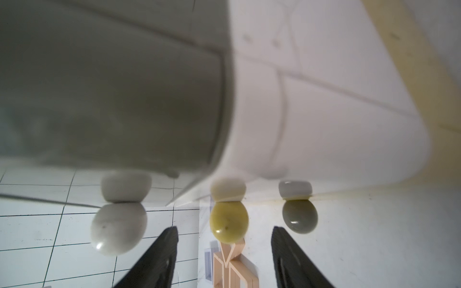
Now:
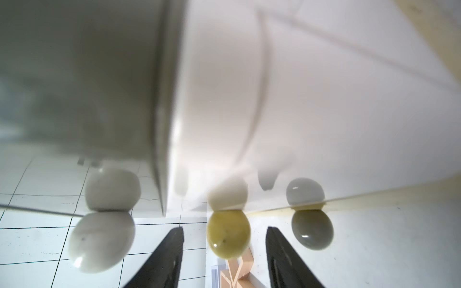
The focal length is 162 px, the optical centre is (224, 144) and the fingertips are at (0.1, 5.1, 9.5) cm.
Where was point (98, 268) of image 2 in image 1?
[117, 251]
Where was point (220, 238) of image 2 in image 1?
[222, 226]
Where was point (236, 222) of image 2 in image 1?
[236, 212]
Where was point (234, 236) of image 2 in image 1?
[235, 223]
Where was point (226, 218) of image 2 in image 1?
[228, 209]
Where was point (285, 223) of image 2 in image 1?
[275, 210]
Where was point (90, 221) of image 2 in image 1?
[108, 211]
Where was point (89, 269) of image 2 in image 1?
[109, 252]
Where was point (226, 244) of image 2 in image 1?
[228, 230]
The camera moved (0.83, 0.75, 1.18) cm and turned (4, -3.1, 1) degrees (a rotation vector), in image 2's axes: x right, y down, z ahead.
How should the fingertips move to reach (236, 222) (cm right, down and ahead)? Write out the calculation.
Same point in image 1: (236, 212)
Lens distortion: small
Without the rotation = (236, 212) rotated by (-4, 3.1, -1) degrees = (247, 226)
Parallax in x = 247 − 236 = 11 px
Pixels from centre = 247 − 224 = 23 px
Depth = (focal length × move right − pixels from centre × move ahead) ÷ parallax = (162 × 0.83 − 23 × 1.18) ÷ 11 = (134.46 − 27.14) ÷ 11 = 107.32 ÷ 11 = 9.8 cm
Right of the camera ≈ 0.7 cm
Down from the camera ≈ 4.4 cm
From the fingertips = (right, down, depth) − fingertips = (0.7, 4.4, 9.8) − (0.1, 5.1, 9.5) = (0.6, -0.7, 0.3) cm
Between the fingers? yes
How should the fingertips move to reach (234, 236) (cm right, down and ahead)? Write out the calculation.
Same point in image 1: (235, 223)
Lens distortion: small
Without the rotation = (235, 223) rotated by (-4, 3.1, -1) degrees = (246, 238)
Parallax in x = 246 − 234 = 12 px
Pixels from centre = 246 − 224 = 22 px
Depth = (focal length × move right − pixels from centre × move ahead) ÷ parallax = (162 × 0.83 − 22 × 1.18) ÷ 12 = (134.46 − 25.96) ÷ 12 = 108.5 ÷ 12 = 9.0 cm
Right of the camera ≈ 0.6 cm
Down from the camera ≈ 4.8 cm
From the fingertips = (right, down, depth) − fingertips = (0.6, 4.8, 9.0) − (0.1, 5.1, 9.5) = (0.5, -0.3, -0.5) cm
Between the fingers? yes
